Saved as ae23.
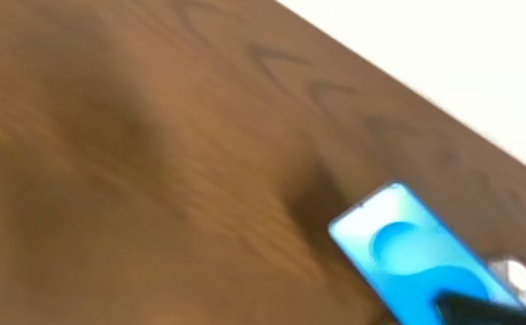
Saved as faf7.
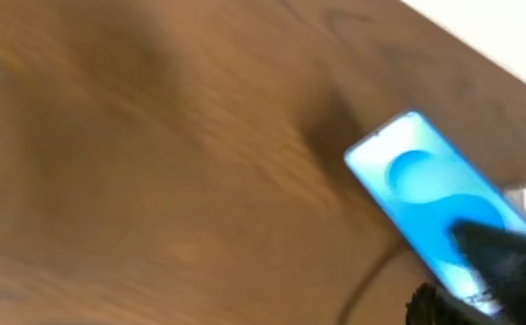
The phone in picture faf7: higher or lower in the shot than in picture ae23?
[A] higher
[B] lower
[A] higher
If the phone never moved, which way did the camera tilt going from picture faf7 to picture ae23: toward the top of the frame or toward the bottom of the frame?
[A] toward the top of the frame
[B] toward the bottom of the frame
[A] toward the top of the frame
